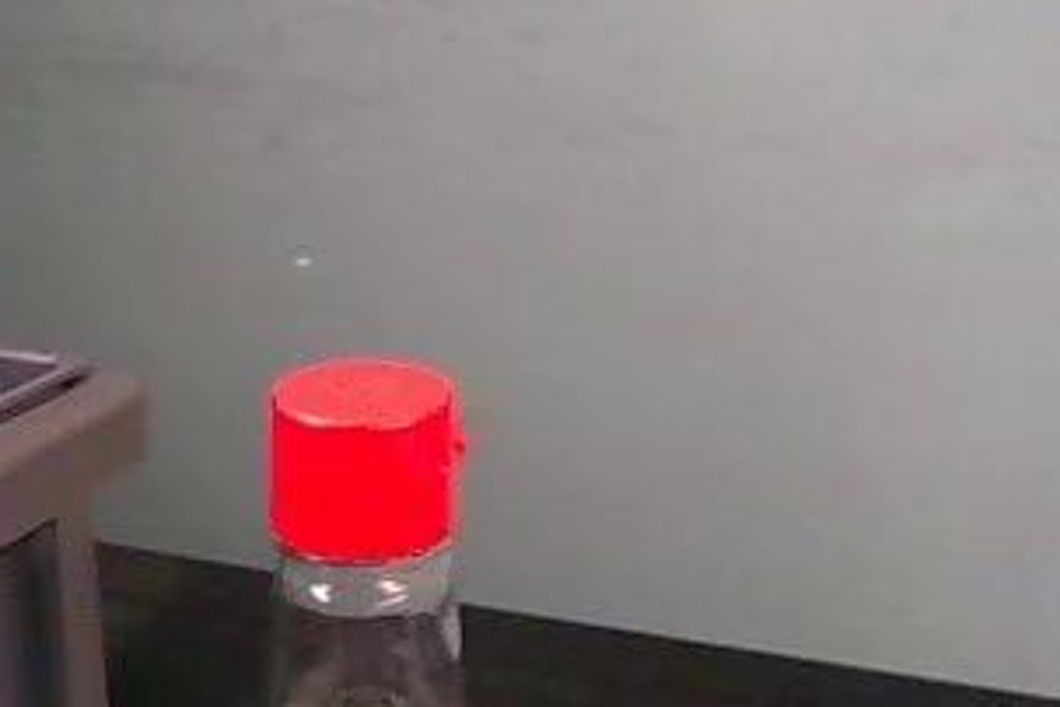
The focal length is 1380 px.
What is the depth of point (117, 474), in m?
0.231
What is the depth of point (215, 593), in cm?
51.5
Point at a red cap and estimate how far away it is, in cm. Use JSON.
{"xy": [369, 446], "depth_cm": 19.8}
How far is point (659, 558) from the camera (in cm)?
81.8
